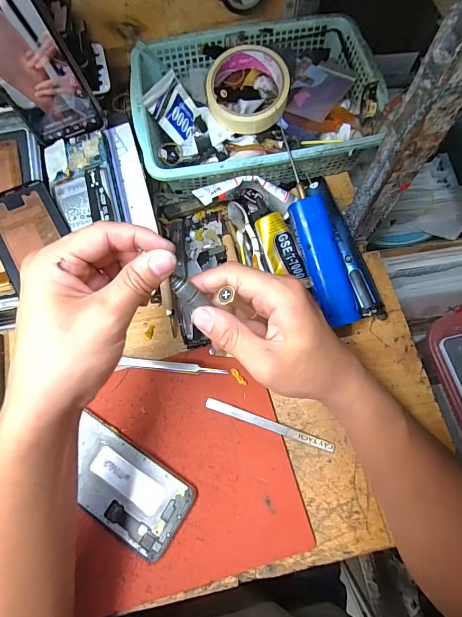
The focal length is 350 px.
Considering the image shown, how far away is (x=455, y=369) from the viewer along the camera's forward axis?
381 mm

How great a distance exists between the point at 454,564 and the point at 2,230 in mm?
469

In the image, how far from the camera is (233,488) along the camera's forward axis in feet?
1.079

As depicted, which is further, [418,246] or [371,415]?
[418,246]

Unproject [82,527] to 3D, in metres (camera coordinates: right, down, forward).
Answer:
(-0.136, 0.200, 0.321)

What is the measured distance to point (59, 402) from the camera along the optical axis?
7.95 inches

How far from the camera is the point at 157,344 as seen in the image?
38.1cm

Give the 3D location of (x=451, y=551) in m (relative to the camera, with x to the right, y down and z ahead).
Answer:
(0.162, 0.179, 0.258)

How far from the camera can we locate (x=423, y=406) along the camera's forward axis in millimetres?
349

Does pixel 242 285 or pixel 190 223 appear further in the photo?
pixel 190 223

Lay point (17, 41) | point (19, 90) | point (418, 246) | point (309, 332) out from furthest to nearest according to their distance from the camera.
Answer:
point (418, 246), point (19, 90), point (17, 41), point (309, 332)

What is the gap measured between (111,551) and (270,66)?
0.520 meters

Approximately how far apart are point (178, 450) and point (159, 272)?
0.196m

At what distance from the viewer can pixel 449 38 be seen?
0.206m

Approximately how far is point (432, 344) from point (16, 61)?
50.0 centimetres

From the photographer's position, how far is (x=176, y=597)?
30.9 cm

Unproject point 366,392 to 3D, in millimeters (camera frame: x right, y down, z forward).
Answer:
(98, 61, 255)

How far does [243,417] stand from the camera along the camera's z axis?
1.143 feet

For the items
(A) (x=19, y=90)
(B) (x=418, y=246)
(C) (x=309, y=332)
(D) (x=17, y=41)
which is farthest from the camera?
(B) (x=418, y=246)

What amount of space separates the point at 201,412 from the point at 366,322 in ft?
0.654

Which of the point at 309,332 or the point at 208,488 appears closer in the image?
the point at 309,332

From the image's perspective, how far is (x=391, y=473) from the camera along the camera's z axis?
26.5 cm

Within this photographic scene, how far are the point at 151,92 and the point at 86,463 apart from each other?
1.268 feet
